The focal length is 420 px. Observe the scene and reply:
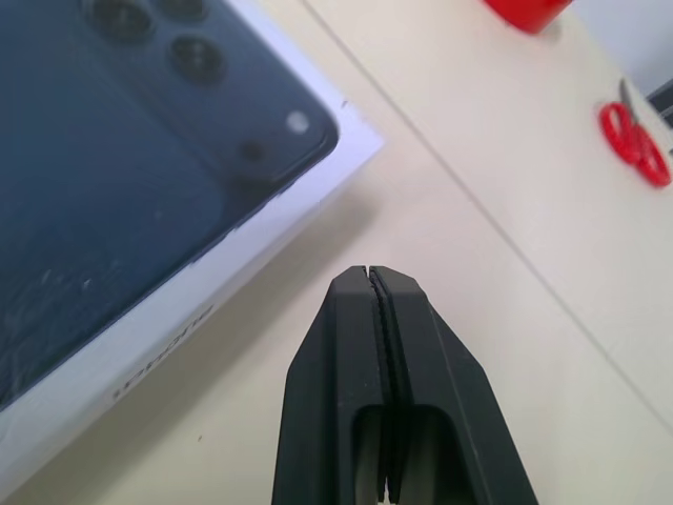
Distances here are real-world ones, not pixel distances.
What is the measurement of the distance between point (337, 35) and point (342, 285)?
0.226 metres

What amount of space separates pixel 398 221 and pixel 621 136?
35.3 cm

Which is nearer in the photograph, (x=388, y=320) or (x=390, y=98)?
(x=388, y=320)

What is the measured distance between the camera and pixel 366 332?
0.225 feet

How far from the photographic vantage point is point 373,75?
10.19 inches

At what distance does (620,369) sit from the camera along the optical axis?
258mm

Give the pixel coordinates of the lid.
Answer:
(125, 200)

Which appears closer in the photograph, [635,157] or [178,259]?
[178,259]

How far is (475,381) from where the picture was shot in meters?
0.064

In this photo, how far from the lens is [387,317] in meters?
0.073

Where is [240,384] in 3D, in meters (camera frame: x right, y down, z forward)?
(-0.029, 0.042, 0.131)

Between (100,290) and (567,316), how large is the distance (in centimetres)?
25.4

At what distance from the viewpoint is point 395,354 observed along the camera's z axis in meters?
0.066

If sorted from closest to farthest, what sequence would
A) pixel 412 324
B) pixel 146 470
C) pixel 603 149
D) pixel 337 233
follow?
1. pixel 412 324
2. pixel 146 470
3. pixel 337 233
4. pixel 603 149

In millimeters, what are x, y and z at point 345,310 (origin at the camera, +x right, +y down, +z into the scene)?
(3, 10, 73)

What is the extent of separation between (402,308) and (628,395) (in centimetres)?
25.8

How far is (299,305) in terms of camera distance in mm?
149

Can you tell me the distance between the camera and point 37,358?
3.48 inches
